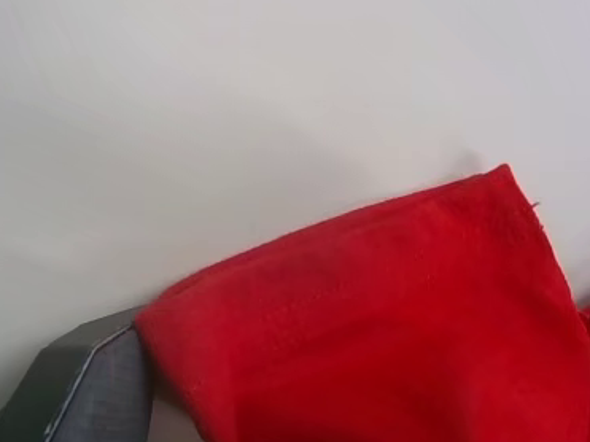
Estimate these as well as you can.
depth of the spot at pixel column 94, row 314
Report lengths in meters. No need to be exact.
0.09 meters.

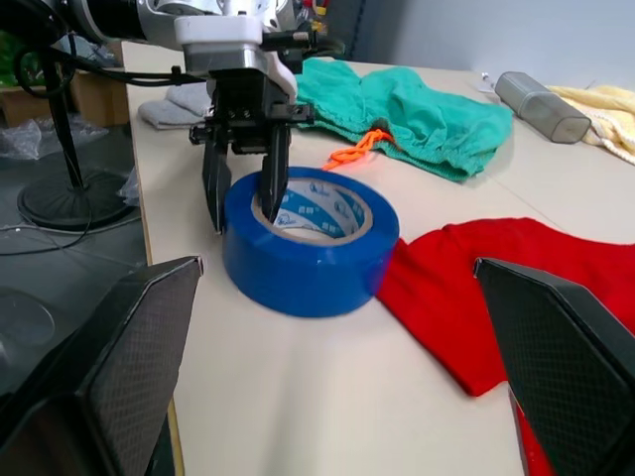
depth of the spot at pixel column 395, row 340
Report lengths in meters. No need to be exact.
0.23 meters.

